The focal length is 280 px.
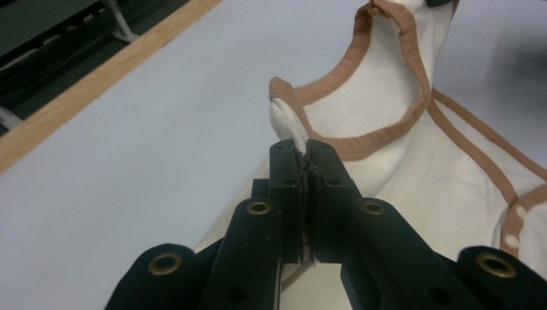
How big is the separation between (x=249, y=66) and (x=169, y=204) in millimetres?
201

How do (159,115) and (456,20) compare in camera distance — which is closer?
(159,115)

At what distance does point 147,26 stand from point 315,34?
178.9 cm

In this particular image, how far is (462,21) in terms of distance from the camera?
1.202 ft

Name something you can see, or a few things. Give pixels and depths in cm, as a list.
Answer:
- bodysuit [414,160]: 24.8 cm

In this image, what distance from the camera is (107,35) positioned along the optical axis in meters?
1.782

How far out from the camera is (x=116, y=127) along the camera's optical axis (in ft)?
1.057

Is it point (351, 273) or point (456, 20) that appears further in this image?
point (456, 20)

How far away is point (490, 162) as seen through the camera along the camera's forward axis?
0.781ft

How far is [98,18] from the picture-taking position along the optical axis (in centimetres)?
191.9

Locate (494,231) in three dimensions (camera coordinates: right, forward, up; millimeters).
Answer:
(161, 202, -56)

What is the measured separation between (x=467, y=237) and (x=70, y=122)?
428 millimetres

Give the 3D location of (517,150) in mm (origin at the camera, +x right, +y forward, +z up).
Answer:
(213, 243, 4)

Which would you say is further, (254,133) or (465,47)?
(465,47)

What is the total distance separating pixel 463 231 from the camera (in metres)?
0.206

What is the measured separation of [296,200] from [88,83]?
465 millimetres

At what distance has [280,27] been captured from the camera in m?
0.409

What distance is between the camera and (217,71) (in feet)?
1.187
